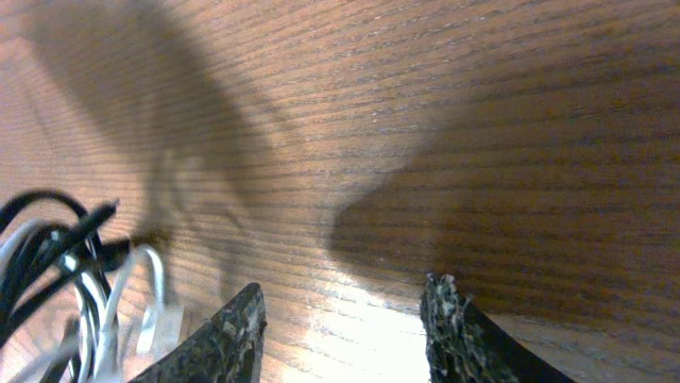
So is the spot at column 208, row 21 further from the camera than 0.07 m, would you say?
yes

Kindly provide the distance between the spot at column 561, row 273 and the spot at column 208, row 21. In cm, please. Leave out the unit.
14.2

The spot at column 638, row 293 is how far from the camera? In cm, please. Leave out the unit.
7.1

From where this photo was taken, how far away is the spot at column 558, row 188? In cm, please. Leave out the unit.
7.6

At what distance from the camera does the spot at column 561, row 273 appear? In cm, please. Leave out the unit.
7.8

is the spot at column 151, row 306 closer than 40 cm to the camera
yes

